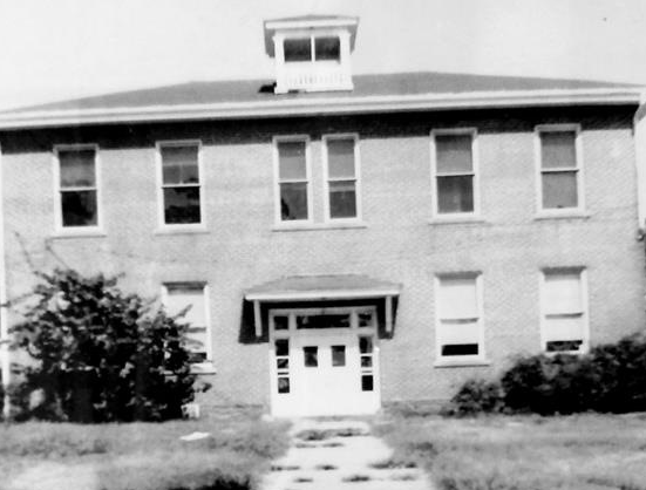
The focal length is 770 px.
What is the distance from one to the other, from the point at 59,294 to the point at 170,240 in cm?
234

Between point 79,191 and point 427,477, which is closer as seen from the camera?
point 427,477

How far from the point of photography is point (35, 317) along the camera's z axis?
46.9 feet

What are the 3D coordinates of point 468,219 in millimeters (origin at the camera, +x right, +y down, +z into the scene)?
(2849, -495, 15194)

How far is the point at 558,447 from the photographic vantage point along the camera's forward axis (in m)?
10.1

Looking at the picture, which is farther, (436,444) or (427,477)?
(436,444)

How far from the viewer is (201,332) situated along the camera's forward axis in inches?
602

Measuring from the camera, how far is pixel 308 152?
50.6 ft

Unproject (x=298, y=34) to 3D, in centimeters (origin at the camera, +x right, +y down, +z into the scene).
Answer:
(-54, -458, 1683)

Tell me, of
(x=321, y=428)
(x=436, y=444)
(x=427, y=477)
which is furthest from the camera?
(x=321, y=428)

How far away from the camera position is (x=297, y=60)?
55.8 feet

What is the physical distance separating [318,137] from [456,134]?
9.03ft

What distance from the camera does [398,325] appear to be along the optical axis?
15.2 metres

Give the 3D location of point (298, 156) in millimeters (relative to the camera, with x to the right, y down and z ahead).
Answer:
(-493, -1773, 15497)

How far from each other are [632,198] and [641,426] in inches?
197

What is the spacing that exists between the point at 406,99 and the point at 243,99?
3322mm

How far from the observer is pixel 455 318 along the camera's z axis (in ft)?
50.1

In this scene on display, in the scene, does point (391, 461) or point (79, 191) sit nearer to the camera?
point (391, 461)

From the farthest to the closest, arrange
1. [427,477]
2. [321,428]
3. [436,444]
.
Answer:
[321,428], [436,444], [427,477]

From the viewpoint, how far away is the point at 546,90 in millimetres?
14964

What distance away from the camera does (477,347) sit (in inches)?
603

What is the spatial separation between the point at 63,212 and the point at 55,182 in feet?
2.07

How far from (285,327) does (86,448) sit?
18.7 feet
